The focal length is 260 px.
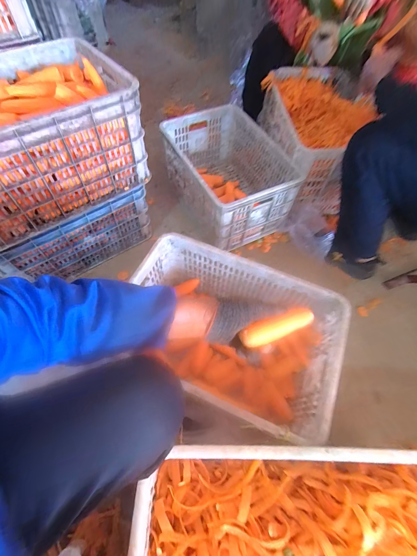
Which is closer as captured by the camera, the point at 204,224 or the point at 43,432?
the point at 43,432

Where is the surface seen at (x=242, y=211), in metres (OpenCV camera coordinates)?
(0.118, -0.227, 0.899)

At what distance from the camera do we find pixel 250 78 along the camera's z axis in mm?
1219

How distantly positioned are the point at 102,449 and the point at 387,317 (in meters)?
1.045

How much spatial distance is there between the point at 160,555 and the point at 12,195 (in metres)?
0.790

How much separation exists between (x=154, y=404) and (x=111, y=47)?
2411 mm

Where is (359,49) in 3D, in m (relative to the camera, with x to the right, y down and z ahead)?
(0.703, -1.066, 1.217)

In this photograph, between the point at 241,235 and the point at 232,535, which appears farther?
the point at 241,235

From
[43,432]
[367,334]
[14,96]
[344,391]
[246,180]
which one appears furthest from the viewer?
[246,180]

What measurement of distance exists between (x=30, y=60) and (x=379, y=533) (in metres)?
1.345

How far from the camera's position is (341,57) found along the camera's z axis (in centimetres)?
122.2

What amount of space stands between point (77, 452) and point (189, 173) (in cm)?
90.9

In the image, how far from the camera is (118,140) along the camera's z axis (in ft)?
2.331

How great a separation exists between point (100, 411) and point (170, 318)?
0.467ft

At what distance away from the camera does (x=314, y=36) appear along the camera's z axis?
946 millimetres

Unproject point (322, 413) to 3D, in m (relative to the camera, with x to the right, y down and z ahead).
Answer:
(0.232, 0.275, 0.531)

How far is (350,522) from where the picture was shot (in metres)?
0.460

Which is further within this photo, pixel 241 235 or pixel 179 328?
pixel 241 235

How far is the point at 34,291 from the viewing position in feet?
1.073

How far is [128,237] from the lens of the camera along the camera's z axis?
1002mm

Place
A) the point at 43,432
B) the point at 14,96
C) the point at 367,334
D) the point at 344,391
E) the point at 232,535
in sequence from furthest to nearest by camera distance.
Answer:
1. the point at 367,334
2. the point at 344,391
3. the point at 14,96
4. the point at 232,535
5. the point at 43,432

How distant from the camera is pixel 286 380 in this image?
734 mm

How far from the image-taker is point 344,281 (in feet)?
3.474
